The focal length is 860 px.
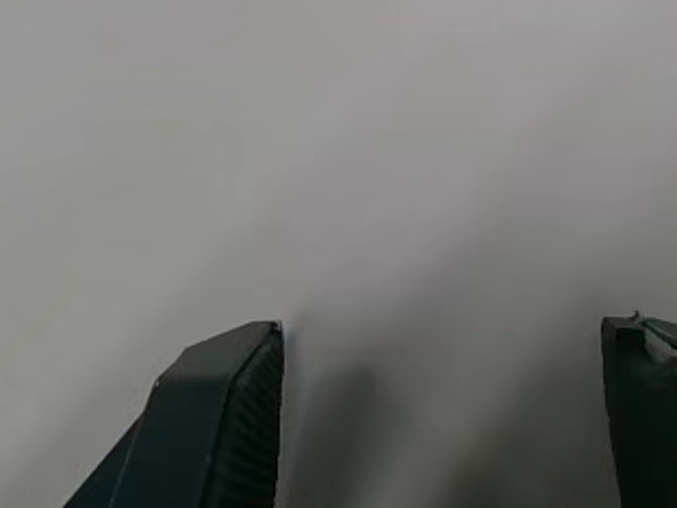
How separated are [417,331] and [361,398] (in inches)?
0.45

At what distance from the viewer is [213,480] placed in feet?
0.22

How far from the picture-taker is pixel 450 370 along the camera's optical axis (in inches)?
4.20

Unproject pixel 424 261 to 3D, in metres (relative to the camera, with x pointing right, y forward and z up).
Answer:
(0.012, 0.115, -0.001)

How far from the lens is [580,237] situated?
0.12 metres

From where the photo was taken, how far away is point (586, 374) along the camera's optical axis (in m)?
0.10

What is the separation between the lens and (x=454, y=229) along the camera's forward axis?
4.63 inches

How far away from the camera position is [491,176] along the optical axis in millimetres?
122

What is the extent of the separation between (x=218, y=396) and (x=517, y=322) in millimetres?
48

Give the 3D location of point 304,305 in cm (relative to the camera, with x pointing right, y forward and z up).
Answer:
(-0.4, 11.4, -0.7)

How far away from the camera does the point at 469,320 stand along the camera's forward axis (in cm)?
11.0

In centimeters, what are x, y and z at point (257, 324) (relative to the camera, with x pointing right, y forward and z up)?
(-0.9, 10.1, -0.8)

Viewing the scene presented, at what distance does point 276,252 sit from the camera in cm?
11.9

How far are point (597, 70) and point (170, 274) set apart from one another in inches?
2.79

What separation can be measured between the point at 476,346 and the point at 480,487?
18mm

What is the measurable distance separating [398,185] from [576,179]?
2.5cm

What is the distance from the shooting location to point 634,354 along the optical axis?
8.8 centimetres

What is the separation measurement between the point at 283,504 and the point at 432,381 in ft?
0.08
